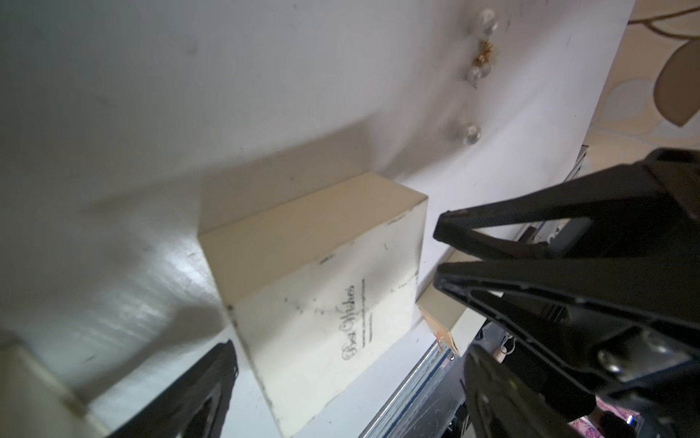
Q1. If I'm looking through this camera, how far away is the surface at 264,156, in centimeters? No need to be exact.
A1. 8 centimeters

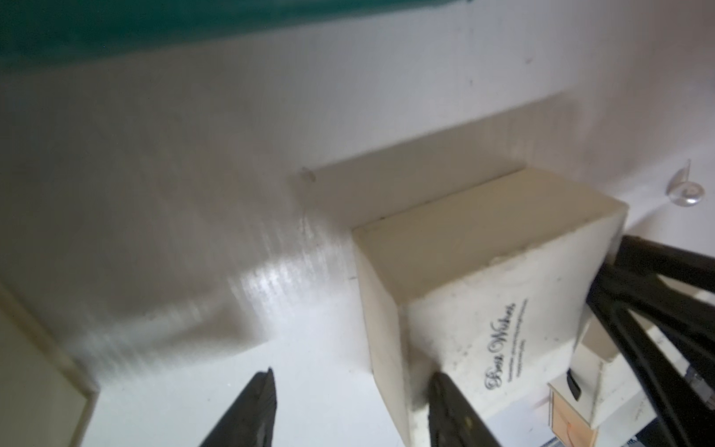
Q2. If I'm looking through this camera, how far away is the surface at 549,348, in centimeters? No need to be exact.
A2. 13 centimeters

